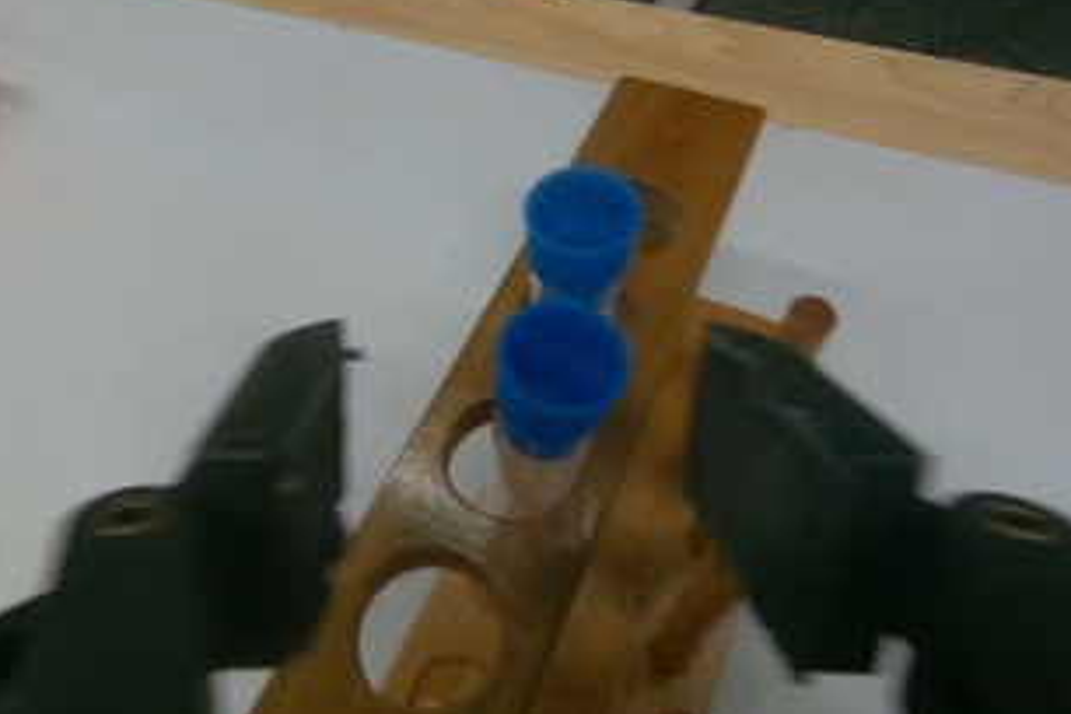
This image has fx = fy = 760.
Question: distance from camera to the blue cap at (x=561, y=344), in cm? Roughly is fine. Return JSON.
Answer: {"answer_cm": 10}

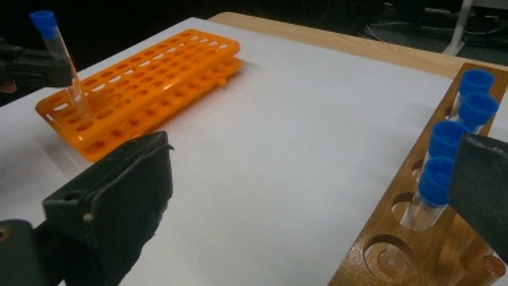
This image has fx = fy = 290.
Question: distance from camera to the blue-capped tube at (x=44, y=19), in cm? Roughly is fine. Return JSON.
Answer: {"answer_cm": 24}

